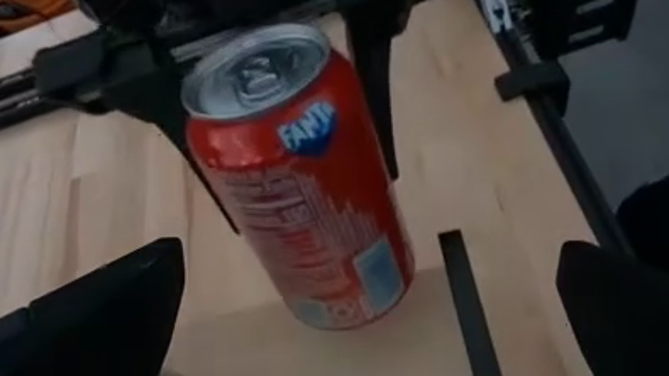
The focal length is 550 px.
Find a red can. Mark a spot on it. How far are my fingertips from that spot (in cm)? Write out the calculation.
Where the fingertips would meet: at (378, 269), depth ~ 11.0 cm
Red can: at (288, 168), depth ~ 18.3 cm
Ahead = object depth - fingertip depth = 18.3 - 11.0 = 7.3 cm
Right of the fingertips ~ -2.3 cm
Down from the fingertips ~ -2.1 cm
Distance = sqrt(ahead**2 + right**2 + down**2) = sqrt(7.3**2 + (-2.3)**2 + (-2.1)**2) = 7.9 cm
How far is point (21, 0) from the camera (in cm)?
201.5
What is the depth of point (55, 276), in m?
0.542
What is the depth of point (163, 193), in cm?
56.0
